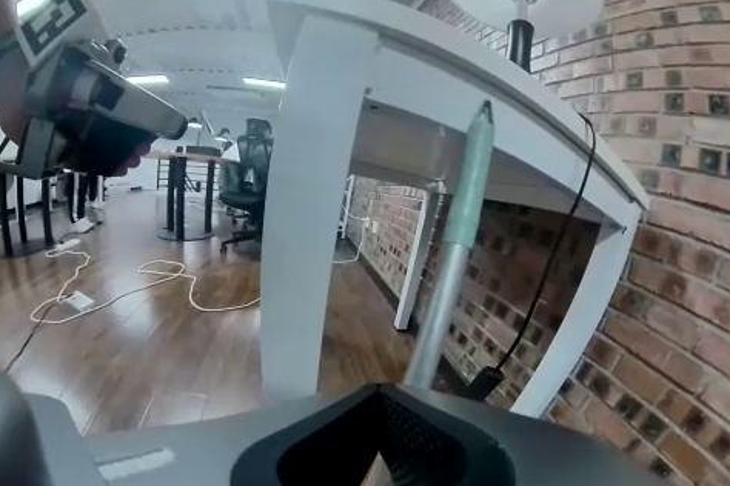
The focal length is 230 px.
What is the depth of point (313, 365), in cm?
18.9
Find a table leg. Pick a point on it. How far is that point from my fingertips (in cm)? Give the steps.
Where the fingertips would meet: pixel (364, 379), depth ≈ 10.7 cm
Table leg: pixel (302, 223), depth ≈ 14.8 cm
Forward = object depth - fingertip depth = 14.8 - 10.7 = 4.1 cm
Right of the fingertips ≈ -4.3 cm
Down from the fingertips ≈ -8.3 cm
Straight-line distance = sqrt(forward^2 + right^2 + down^2) = sqrt(4.1^2 + (-4.3)^2 + (-8.3)^2) = 10.2 cm
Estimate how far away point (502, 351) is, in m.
0.626
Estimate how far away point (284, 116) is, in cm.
12.1
